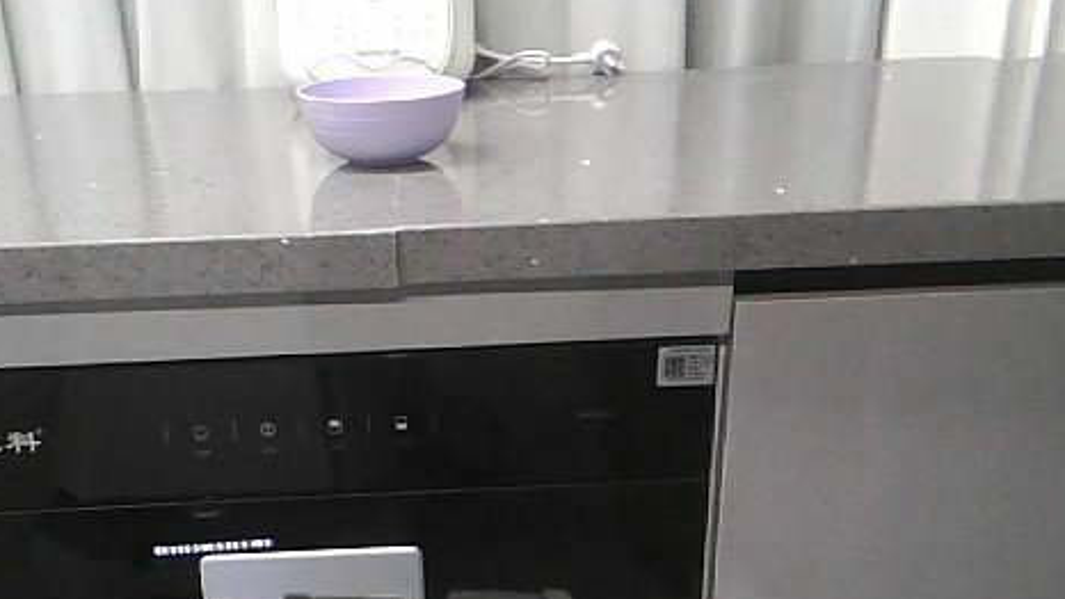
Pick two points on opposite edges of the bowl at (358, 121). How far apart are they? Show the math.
Actual span ≈ 11.3 cm
Edges: (307, 121), (453, 121)
Span in the image = 453 − 307 = 146 px
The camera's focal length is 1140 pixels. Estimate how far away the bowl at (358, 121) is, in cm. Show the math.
Depth = focal length × actual span ÷ span in the image = 1140 × 11.3 ÷ 146 = 88.2 cm
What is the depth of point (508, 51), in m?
1.33
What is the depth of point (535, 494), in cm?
82.5
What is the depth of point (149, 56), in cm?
130.8
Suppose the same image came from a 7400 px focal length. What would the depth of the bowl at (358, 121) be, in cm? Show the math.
Depth = focal length × actual span ÷ span in the image = 7400 × 11.3 ÷ 146 = 572.7 cm
